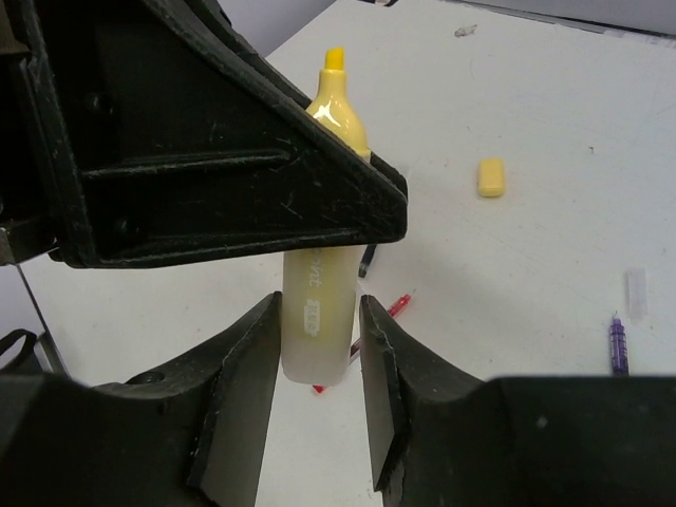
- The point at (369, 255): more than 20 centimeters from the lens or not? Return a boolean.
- True
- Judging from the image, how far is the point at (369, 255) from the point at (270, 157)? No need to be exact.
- 31 centimeters.
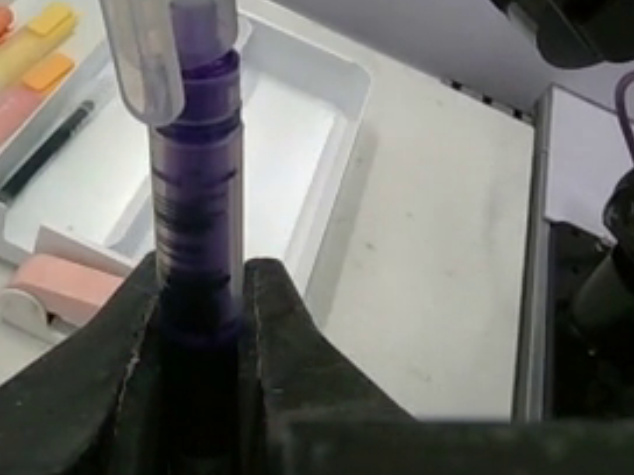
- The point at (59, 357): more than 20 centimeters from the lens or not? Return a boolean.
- False
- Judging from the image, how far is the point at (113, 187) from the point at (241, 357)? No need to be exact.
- 45 centimeters.
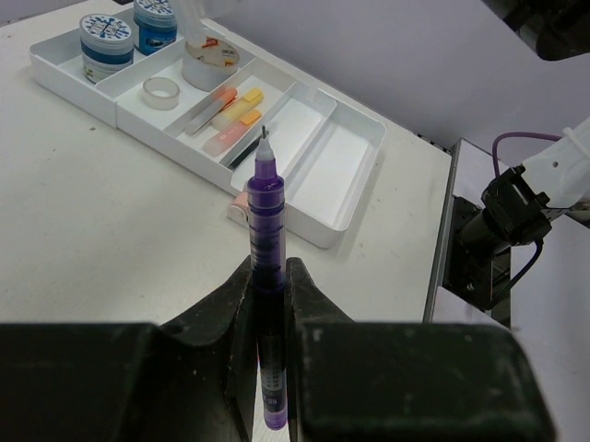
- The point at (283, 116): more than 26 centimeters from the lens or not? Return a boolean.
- True
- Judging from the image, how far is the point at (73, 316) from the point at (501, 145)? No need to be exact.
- 78 centimeters.
